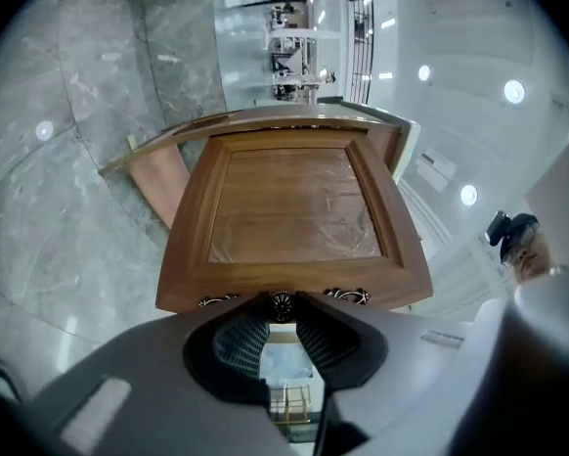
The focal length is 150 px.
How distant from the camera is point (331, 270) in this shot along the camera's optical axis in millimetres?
128

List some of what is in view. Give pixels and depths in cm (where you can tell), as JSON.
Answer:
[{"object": "brown panelled wooden cabinet door", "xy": [293, 211]}, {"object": "small round dark metal knob", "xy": [282, 305], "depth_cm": 10.0}]

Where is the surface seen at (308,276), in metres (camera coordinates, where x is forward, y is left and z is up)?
(0.126, -0.021, -0.043)

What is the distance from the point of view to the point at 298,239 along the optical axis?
14.1cm

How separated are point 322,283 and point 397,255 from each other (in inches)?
3.40

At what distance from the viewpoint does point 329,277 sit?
0.412 ft

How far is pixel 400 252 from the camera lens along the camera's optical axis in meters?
0.131

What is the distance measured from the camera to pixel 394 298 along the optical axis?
4.63 inches

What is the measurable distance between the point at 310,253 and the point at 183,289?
5.01 inches

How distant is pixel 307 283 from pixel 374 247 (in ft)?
0.260

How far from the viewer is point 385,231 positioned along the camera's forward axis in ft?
0.461

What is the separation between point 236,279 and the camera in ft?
0.409

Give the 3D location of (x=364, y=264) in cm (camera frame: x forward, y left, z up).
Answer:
(12.9, -7.6, -3.5)

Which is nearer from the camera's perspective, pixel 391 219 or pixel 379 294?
pixel 379 294

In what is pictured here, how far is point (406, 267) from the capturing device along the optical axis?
0.414 feet
